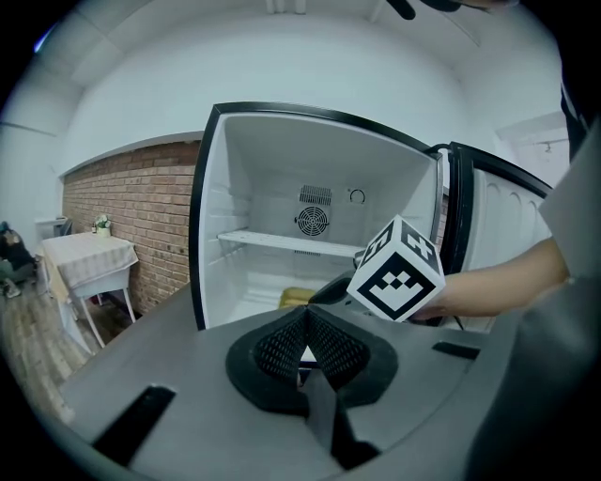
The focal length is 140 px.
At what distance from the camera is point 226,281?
0.931 feet

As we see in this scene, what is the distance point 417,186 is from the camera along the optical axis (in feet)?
0.750

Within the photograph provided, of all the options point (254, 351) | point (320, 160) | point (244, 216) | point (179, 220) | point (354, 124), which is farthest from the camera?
point (179, 220)

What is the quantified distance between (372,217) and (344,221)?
0.086 metres

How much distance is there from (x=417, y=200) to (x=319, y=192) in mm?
250

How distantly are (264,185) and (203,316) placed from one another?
1.151ft

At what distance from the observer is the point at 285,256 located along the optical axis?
424 millimetres

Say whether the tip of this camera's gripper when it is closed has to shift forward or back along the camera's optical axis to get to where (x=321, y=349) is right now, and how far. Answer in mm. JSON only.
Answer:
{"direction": "back", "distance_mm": 26}

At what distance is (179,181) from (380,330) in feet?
3.502

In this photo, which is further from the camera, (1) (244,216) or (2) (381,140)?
(1) (244,216)

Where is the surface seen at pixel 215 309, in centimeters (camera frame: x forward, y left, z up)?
(23.9, 17.3, -14.2)

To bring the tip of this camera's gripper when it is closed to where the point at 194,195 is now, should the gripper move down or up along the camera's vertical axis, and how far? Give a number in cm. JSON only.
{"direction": "up", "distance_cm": 11.9}

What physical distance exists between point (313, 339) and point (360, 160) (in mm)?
305

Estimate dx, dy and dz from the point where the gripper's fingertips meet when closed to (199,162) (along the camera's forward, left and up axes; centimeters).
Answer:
(6.6, 16.7, 17.0)

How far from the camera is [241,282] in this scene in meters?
0.377

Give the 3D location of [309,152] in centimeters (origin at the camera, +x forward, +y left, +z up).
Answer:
(26.1, -1.4, 17.4)

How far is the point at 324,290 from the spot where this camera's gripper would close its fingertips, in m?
0.135

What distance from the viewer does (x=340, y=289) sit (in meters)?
0.218

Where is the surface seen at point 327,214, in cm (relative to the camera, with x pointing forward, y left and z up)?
(40.7, -7.2, 6.9)

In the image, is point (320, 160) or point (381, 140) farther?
point (320, 160)

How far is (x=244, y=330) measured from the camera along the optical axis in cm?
6.8

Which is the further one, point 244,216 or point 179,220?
point 179,220

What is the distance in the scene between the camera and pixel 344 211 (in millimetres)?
408

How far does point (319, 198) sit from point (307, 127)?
225mm

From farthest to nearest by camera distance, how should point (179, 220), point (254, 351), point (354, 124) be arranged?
point (179, 220) → point (354, 124) → point (254, 351)

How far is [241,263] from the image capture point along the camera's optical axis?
0.362m

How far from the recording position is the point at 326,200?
0.402m
